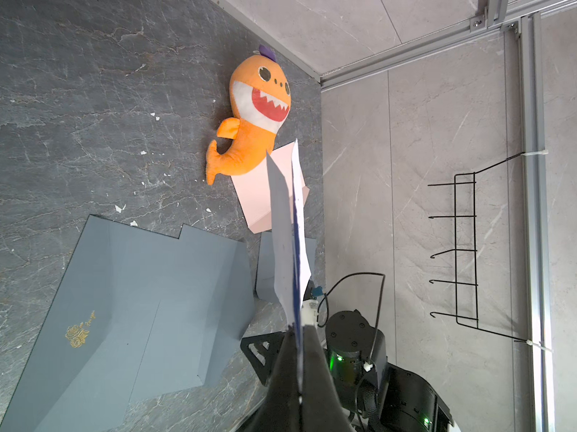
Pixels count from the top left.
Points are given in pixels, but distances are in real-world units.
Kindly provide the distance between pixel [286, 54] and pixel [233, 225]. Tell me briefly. Somewhere around 43.0 cm.
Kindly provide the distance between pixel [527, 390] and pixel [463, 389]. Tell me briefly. Somewhere around 12.6 cm.
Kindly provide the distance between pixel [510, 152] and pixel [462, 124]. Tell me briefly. Somewhere around 11.4 cm.
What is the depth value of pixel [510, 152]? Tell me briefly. About 50.9 cm.
